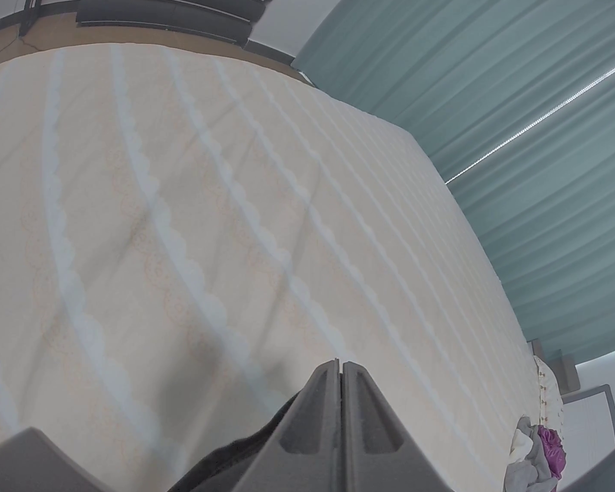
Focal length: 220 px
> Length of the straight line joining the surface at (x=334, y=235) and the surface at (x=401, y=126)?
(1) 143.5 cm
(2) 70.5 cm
(1)
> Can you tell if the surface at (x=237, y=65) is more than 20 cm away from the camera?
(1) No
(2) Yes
(2)
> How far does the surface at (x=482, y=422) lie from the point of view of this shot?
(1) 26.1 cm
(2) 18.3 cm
(1)
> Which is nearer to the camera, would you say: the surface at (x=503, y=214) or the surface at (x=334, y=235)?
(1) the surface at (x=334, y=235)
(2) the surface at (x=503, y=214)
(1)
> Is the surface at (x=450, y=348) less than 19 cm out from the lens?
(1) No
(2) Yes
(1)
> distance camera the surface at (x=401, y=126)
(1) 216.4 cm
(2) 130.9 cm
(2)
